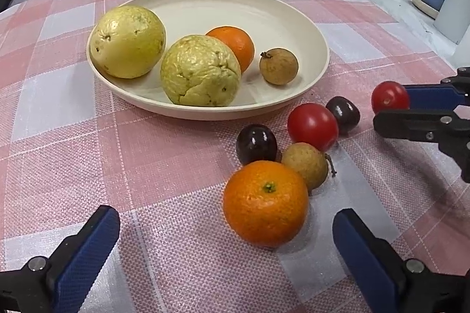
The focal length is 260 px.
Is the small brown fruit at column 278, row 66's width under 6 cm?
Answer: yes
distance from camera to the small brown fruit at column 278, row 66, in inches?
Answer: approximately 8.0 in
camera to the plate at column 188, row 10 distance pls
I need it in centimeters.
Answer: approximately 30.1 cm
